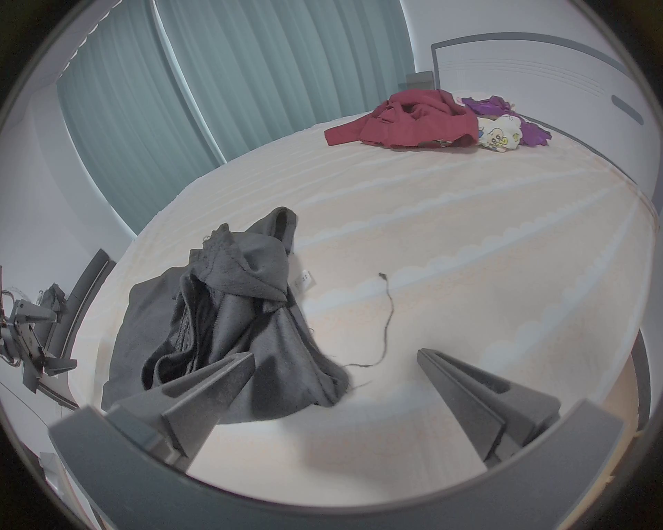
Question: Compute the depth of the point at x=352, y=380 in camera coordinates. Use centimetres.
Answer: Its depth is about 8.9 centimetres.

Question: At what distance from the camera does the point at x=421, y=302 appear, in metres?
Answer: Around 0.109 metres.

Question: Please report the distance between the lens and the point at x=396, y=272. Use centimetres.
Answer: The point at x=396, y=272 sits about 13.1 centimetres away.

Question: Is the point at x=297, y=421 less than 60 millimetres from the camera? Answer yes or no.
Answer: No.

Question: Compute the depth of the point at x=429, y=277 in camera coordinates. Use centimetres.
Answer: Close to 12.0 centimetres.

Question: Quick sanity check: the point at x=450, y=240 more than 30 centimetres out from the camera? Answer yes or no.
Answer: No.

